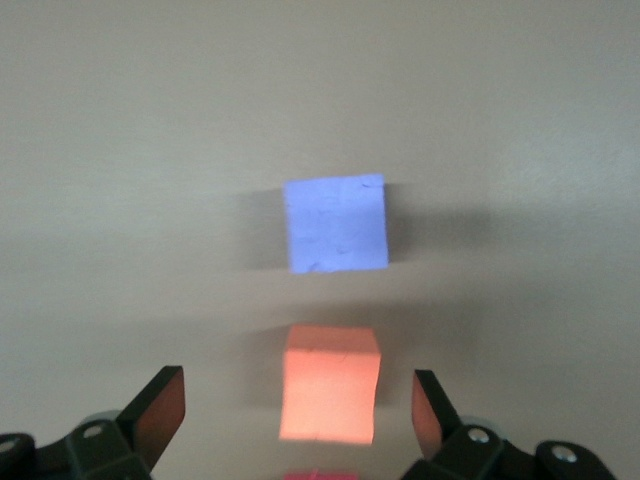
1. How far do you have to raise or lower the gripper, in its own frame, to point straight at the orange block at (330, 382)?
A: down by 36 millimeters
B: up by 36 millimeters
A
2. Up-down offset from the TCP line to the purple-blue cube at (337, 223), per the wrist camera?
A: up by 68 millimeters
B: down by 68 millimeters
A
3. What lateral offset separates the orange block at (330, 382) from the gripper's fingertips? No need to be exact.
Right by 15 millimeters
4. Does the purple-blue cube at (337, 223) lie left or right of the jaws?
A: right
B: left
A
